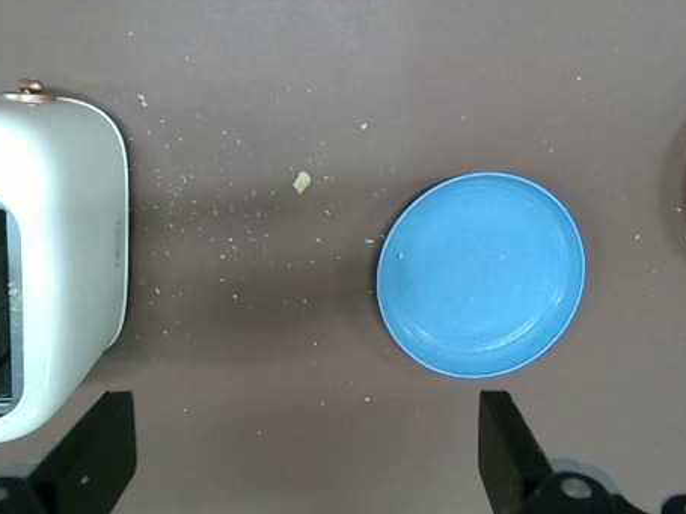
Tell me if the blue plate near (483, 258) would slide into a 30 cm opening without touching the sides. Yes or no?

Yes.

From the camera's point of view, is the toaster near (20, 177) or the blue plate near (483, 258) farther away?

The blue plate.

